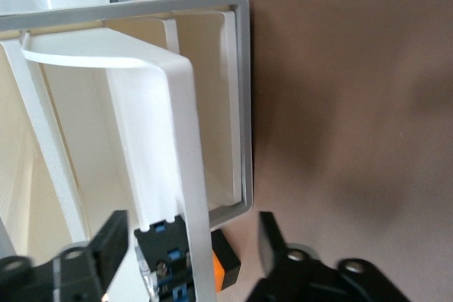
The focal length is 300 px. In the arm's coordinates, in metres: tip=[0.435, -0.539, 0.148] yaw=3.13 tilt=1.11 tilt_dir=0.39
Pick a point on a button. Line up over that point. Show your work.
Button: pixel (166, 260)
Where the gripper would land: (369, 157)
Gap right in the image ~ -0.004 m
Gap up in the image ~ -0.016 m
Image right, in the arm's axes = (cos(yaw), sin(yaw)) = (cos(3.13), sin(3.13)) = (-1.000, 0.012)
Image up, in the arm's axes = (-sin(yaw), cos(yaw)) = (-0.012, -1.000)
Move = gap right * image right + gap up * image up = -0.004 * (-1.000, 0.012) + (-0.016) * (-0.012, -1.000) = (0.004, 0.016) m
Target = tip + move = (0.435, -0.539) + (0.004, 0.016) = (0.439, -0.523) m
Length of the move = sqrt(0.004**2 + 0.016**2) = 0.016 m
Lined up already (within 0.02 m)? 0.016 < 0.02, so yes
